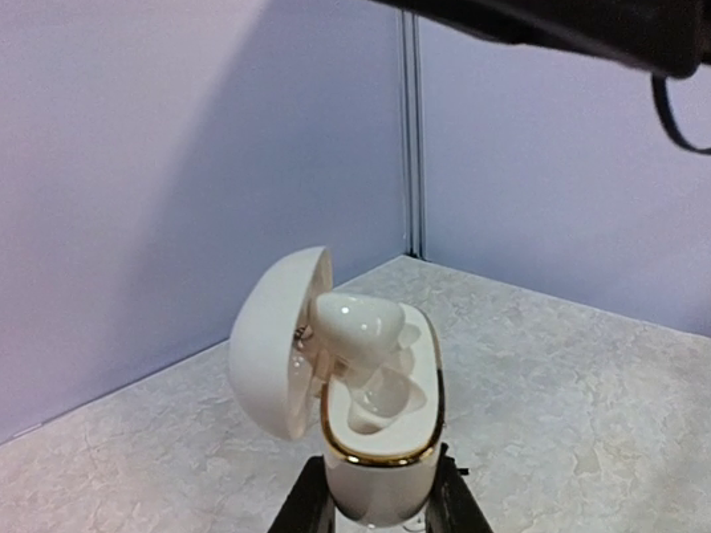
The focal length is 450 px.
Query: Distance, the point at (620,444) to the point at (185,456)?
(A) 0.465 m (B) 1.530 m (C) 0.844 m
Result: (A)
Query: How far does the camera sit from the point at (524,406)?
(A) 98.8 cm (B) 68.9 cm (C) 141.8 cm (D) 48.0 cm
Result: (D)
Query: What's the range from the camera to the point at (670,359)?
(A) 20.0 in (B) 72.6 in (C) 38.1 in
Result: (A)
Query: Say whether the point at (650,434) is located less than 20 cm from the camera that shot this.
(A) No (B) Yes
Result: (A)
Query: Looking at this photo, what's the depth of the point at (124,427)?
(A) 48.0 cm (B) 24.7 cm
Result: (A)
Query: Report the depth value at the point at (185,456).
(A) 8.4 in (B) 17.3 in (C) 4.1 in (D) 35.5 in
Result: (B)
